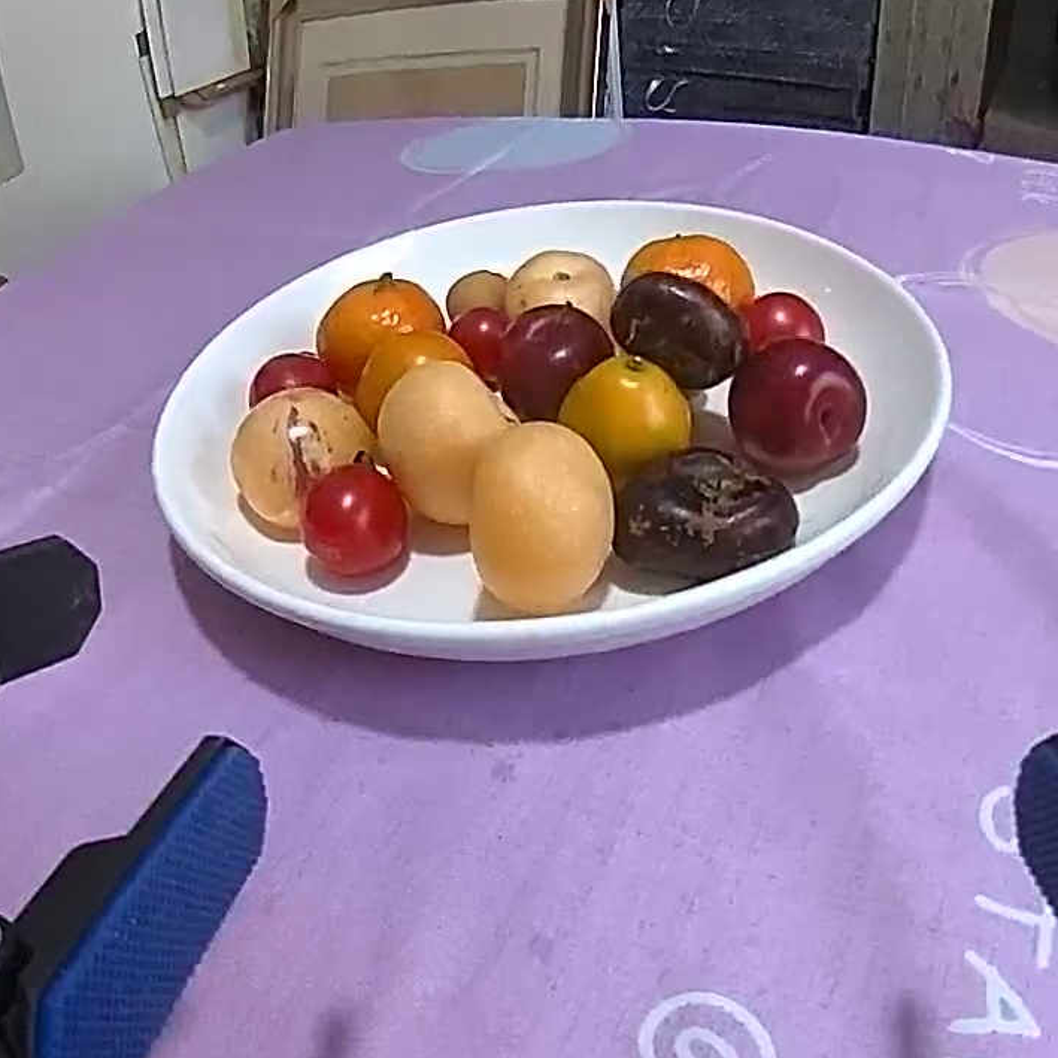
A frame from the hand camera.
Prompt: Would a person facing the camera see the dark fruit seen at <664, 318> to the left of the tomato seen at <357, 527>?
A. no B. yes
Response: B. yes

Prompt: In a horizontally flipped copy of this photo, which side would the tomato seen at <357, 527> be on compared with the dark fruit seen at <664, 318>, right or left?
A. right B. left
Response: A. right

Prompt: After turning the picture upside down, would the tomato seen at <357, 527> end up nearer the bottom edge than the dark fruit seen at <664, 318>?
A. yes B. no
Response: B. no

